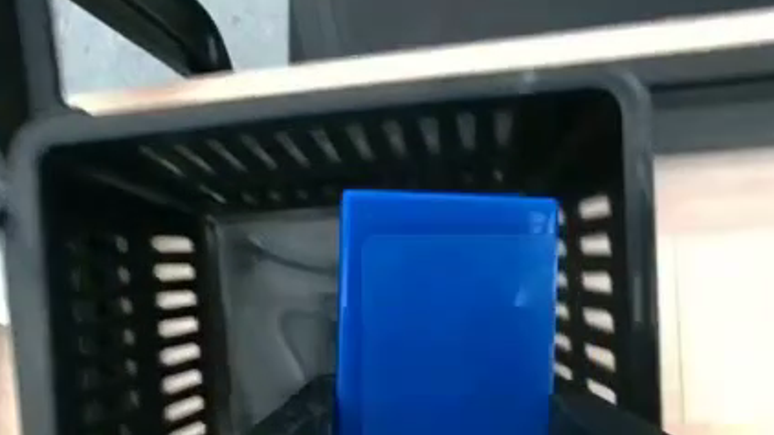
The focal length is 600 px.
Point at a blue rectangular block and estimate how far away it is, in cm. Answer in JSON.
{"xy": [448, 377], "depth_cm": 9.2}
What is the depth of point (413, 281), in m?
0.092
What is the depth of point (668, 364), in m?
0.143
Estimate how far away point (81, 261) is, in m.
0.123
